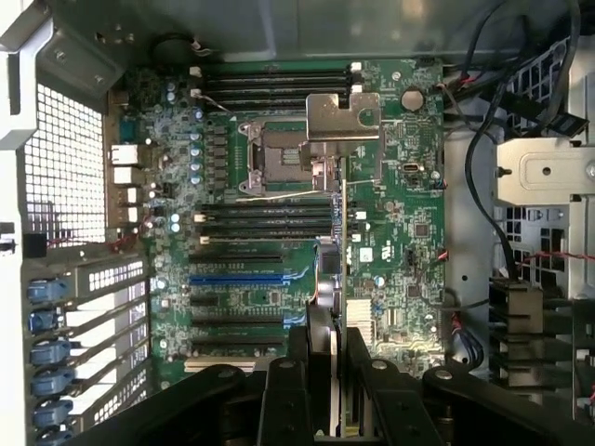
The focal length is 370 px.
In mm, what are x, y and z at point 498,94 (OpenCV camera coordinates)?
(162, -107, 291)

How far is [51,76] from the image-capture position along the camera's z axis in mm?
240

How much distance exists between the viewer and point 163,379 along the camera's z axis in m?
0.358

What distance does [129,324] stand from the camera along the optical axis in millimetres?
319

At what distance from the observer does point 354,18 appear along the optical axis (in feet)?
0.904

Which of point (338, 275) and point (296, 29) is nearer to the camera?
point (338, 275)

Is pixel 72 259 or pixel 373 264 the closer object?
pixel 72 259

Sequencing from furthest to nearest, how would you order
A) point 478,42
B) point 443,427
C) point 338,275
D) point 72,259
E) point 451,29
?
1. point 478,42
2. point 451,29
3. point 72,259
4. point 338,275
5. point 443,427

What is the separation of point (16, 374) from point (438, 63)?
15.67 inches

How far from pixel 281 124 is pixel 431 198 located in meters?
0.158

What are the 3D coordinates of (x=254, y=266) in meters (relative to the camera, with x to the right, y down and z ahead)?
(-0.041, 0.037, 0.350)

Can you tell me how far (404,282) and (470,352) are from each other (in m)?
0.089

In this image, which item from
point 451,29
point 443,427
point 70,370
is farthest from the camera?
point 451,29

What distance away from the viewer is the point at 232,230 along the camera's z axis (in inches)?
13.69

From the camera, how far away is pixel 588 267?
0.843 feet

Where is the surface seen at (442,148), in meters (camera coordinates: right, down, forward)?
(0.136, -0.074, 0.339)

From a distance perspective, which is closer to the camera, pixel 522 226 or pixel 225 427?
pixel 225 427

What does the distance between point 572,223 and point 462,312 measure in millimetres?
132

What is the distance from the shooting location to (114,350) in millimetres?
295

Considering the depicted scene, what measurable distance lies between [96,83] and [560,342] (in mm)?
403

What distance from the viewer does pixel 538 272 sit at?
0.968 ft

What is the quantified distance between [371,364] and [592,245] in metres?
0.239

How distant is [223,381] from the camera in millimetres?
97
